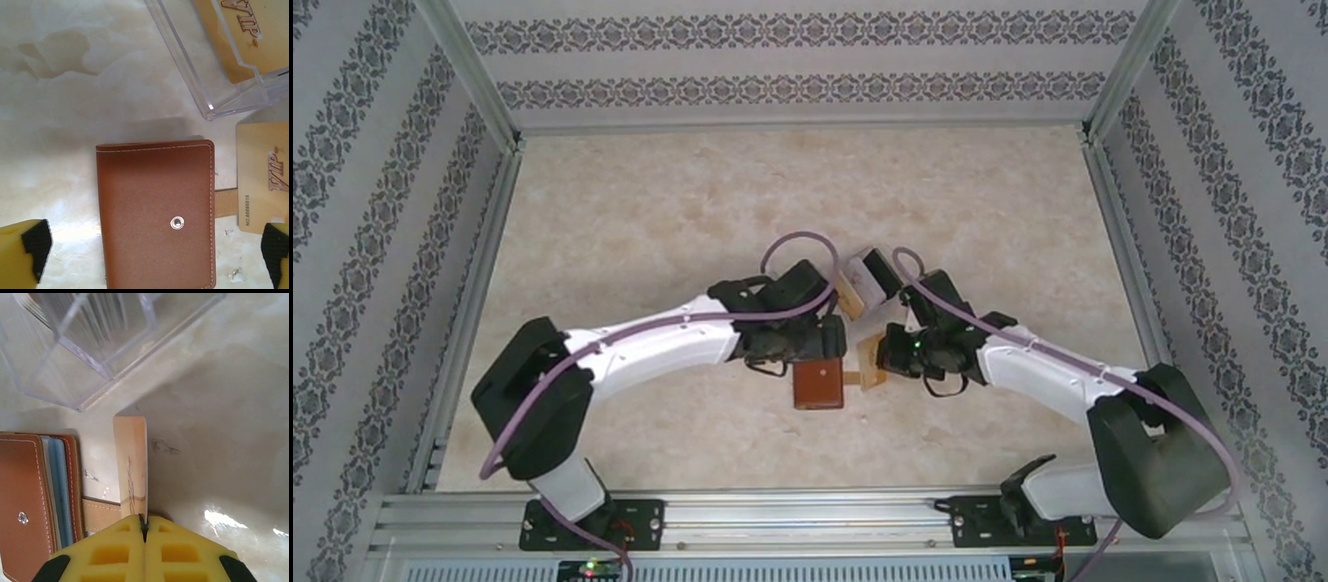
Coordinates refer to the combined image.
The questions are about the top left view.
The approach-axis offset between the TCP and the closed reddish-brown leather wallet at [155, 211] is 4.8 cm.
